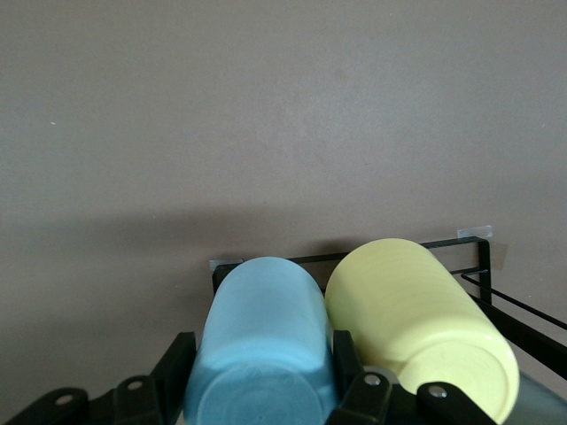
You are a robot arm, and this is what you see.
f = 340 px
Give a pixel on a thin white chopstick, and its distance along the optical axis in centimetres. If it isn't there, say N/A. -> N/A
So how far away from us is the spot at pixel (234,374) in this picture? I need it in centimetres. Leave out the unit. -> 12
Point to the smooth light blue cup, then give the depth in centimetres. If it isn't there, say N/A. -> (260,350), 12 cm
